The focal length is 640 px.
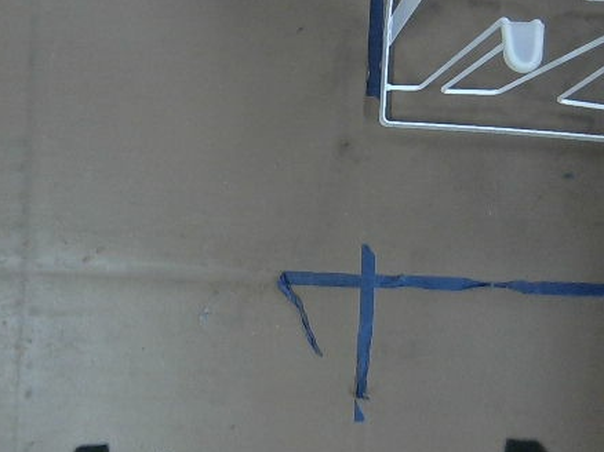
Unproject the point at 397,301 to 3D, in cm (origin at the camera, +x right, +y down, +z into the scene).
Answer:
(7.0, 5.5, 47.7)

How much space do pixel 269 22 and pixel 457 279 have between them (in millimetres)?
234

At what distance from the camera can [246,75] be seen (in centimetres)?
47.2

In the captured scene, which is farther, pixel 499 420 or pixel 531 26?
pixel 499 420

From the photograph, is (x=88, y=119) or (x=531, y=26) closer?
(x=531, y=26)

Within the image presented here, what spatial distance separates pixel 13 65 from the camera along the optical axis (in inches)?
18.14

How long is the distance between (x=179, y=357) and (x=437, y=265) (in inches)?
7.92

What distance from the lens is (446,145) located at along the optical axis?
481mm

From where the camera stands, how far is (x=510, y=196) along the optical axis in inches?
19.04

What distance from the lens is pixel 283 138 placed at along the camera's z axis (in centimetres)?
47.3

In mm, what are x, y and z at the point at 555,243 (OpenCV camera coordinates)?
(185, 13, 485)

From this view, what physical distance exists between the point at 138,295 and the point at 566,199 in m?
0.322

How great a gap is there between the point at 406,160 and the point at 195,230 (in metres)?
0.164

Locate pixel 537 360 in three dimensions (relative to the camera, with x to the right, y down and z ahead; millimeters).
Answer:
(172, 99, 483)

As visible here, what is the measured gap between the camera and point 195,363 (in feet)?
1.534

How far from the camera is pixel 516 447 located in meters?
0.143

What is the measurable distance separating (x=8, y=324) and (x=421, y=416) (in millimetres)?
311

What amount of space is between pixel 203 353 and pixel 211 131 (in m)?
0.164

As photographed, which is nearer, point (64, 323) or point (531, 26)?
point (531, 26)

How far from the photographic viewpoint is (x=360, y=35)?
0.478 metres

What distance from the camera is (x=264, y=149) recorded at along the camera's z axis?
47.2 cm
